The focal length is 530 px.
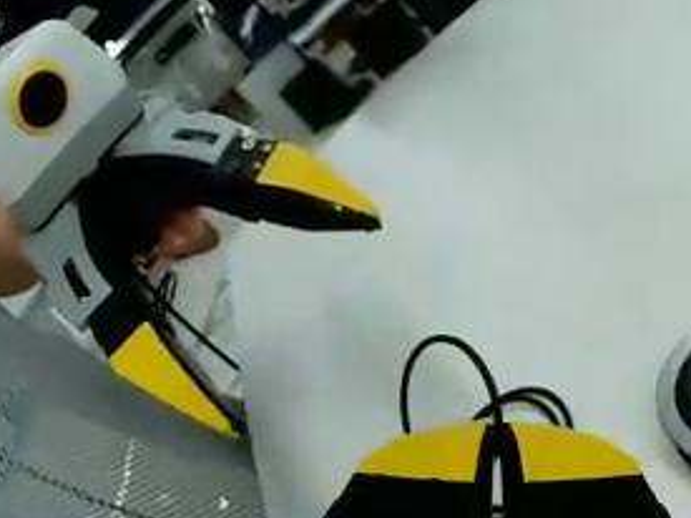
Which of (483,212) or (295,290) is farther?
(295,290)

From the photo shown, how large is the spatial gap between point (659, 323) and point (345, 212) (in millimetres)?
108

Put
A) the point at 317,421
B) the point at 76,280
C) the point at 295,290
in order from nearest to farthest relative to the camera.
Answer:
the point at 76,280 → the point at 317,421 → the point at 295,290

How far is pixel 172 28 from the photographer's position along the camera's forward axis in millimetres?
4108

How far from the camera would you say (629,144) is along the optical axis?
0.204 meters

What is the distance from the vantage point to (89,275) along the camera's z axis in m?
0.186

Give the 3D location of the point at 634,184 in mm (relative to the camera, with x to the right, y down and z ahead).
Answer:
(114, -27, 187)

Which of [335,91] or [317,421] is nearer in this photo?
[317,421]

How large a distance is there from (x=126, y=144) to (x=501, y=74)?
0.266m

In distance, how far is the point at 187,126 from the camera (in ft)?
0.716

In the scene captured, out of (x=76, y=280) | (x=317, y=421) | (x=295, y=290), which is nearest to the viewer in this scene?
(x=76, y=280)

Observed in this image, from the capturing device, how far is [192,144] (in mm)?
209

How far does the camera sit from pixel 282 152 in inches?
7.60

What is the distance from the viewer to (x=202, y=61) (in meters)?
3.980

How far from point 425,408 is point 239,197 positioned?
0.105 m

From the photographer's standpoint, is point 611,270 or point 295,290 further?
point 295,290

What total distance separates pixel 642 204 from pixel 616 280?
3.5cm

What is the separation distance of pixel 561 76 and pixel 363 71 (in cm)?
325.0

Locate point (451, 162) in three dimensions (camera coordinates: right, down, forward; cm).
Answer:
(6.5, -5.9, 31.9)

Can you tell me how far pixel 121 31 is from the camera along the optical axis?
4254 millimetres

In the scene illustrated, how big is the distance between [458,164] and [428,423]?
0.564ft

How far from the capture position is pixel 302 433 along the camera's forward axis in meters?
0.248

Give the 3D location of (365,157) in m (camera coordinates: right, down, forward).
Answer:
(0.016, -0.084, 0.438)
